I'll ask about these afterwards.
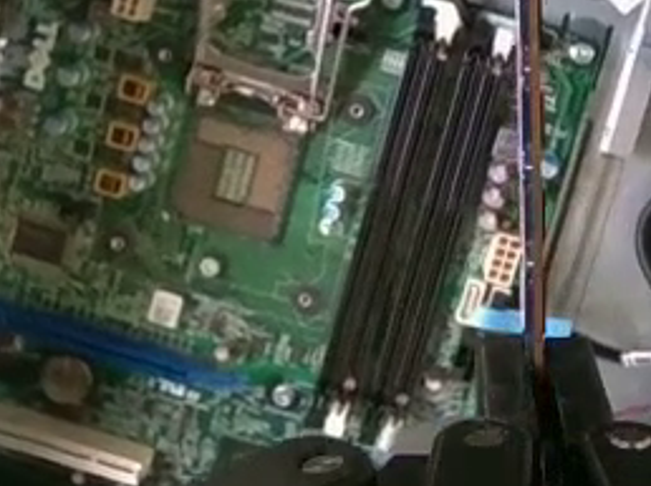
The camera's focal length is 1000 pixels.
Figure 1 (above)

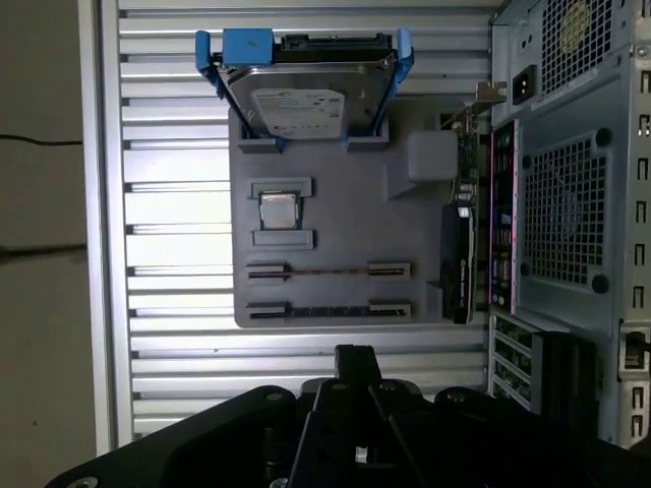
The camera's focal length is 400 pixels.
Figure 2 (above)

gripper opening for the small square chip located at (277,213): 35mm.
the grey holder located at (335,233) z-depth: 367mm.
